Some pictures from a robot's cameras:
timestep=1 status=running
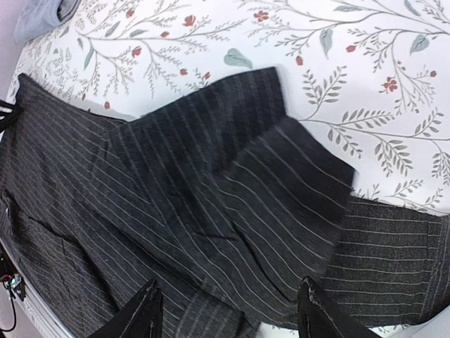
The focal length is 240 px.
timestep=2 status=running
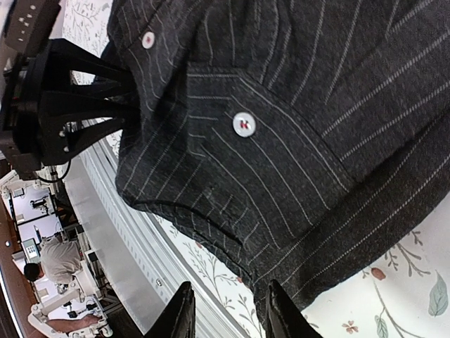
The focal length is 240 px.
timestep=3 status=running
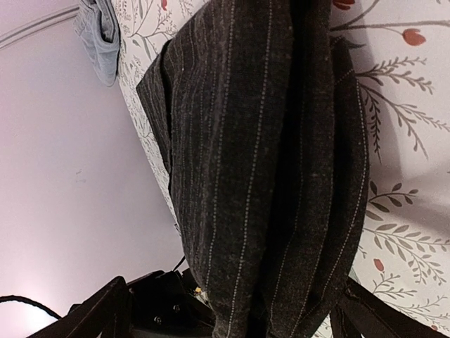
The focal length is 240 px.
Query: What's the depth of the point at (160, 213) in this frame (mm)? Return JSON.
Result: {"result_mm": 730}
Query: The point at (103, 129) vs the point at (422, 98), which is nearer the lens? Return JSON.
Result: {"result": "point at (422, 98)"}
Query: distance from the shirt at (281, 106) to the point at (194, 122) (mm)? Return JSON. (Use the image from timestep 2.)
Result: {"result_mm": 51}
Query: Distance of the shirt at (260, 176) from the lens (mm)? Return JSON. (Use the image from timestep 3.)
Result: {"result_mm": 70}
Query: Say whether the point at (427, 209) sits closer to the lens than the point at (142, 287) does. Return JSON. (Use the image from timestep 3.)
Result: {"result": true}
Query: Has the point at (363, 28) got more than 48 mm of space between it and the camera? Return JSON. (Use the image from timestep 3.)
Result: {"result": true}
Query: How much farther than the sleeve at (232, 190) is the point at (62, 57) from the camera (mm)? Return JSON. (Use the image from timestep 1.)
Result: {"result_mm": 114}
